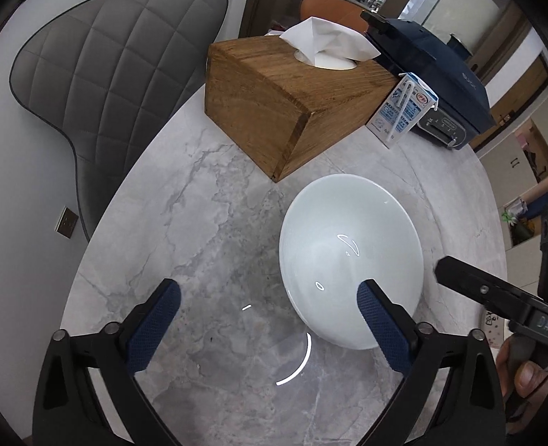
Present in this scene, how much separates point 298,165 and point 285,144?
0.052m

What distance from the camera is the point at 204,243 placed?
0.171m

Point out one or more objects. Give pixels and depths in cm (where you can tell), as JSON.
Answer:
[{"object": "dark blue appliance", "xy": [439, 74]}, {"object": "white bowl", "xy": [350, 255], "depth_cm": 16.2}, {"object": "wooden tissue box", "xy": [286, 109], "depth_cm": 13.8}, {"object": "small milk carton", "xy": [400, 106], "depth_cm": 22.8}, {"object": "grey quilted chair", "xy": [109, 81], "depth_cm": 26.1}, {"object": "grey marble table", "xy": [205, 241], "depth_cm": 17.2}]

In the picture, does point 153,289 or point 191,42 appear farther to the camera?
point 191,42

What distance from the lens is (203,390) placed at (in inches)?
5.01

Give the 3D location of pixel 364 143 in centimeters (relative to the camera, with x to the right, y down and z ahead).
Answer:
(12.5, -11.0, 27.2)

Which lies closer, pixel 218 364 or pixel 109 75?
pixel 218 364

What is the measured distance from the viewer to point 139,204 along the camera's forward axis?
166 millimetres

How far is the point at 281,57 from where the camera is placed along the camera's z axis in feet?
0.500

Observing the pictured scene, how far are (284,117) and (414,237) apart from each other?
0.139 m

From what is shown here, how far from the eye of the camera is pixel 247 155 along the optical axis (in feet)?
0.691

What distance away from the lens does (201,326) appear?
14.7cm

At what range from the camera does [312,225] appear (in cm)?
15.5

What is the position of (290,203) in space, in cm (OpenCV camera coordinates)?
(1.5, -1.9, 20.5)

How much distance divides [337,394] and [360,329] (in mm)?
82

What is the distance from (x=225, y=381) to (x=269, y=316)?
6.6cm

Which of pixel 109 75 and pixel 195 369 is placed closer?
pixel 195 369

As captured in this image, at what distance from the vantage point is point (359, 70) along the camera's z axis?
18.6 centimetres
